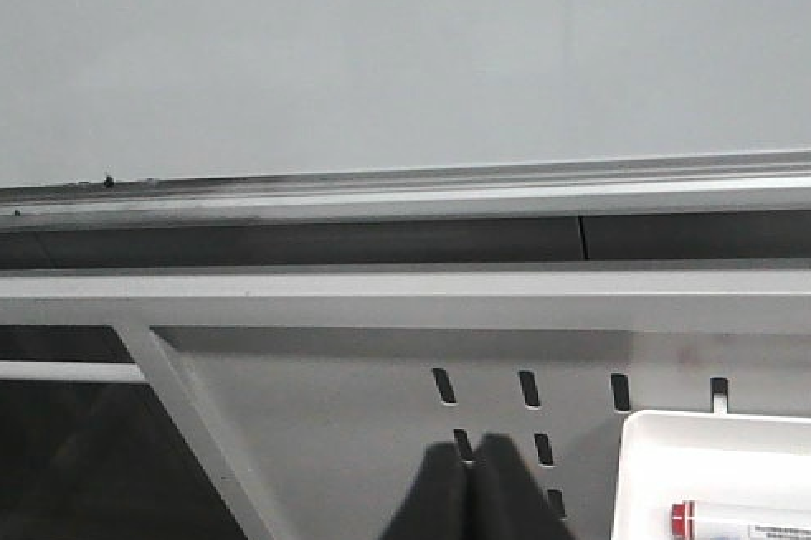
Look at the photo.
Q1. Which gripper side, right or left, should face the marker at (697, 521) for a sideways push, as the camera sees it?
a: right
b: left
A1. a

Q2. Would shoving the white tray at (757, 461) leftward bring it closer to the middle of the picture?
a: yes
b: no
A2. a

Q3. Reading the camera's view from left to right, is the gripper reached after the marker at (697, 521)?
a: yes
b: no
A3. b

